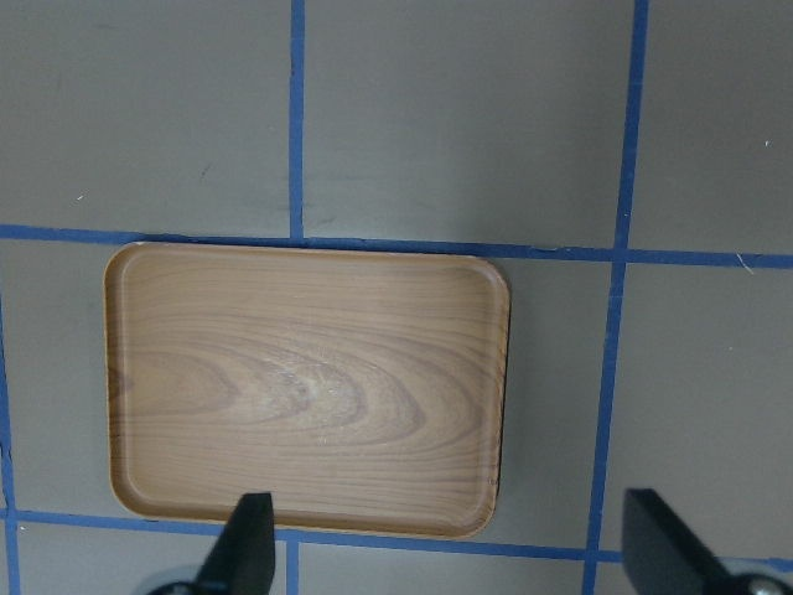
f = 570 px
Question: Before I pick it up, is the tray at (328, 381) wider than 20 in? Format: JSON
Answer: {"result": false}

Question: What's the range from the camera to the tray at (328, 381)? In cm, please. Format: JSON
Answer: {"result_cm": 45.5}

